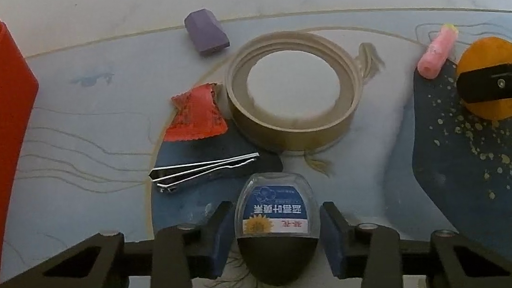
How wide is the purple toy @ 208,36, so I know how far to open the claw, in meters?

0.022 meters

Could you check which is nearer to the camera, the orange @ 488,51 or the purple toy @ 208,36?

the orange

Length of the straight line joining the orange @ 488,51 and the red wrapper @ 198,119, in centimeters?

17.5 centimeters

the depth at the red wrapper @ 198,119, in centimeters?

17.8 centimeters

